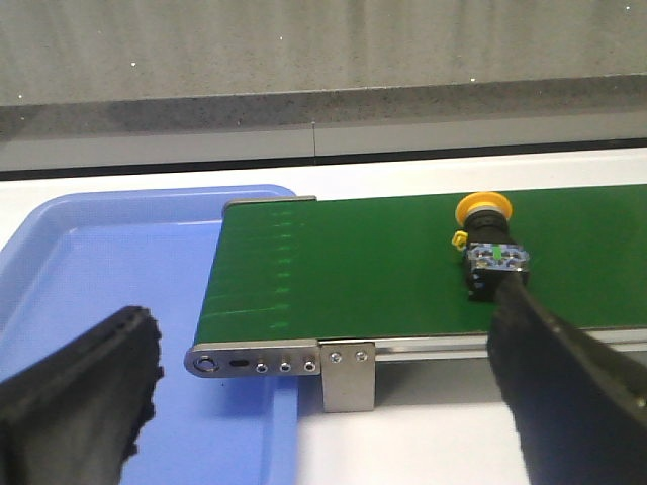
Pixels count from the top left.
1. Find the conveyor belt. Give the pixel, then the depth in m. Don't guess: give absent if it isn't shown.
(344, 269), 0.349 metres
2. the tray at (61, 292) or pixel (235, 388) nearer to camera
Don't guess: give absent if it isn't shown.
pixel (235, 388)
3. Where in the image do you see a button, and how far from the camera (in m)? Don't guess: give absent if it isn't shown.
(488, 246), 0.320 metres
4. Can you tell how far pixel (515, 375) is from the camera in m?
0.099
